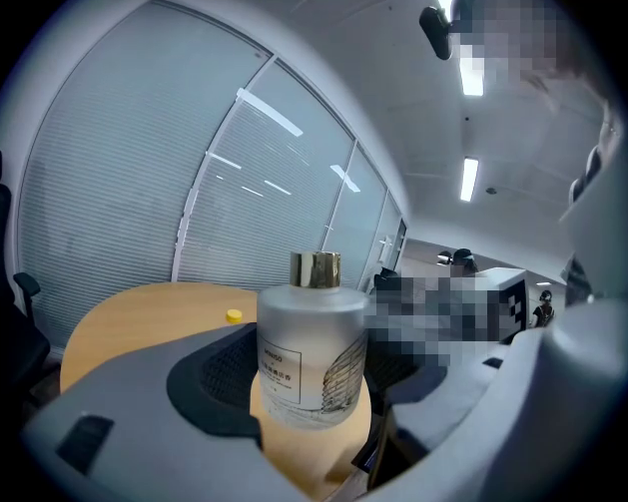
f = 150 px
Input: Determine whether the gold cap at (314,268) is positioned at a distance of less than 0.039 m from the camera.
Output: nope
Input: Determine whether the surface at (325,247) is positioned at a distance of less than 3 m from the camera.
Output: yep
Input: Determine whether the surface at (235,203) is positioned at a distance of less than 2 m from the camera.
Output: yep
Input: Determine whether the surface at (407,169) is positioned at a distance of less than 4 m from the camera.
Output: yep
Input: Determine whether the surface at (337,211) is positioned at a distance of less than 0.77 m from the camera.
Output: nope
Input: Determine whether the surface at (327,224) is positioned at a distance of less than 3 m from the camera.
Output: yep
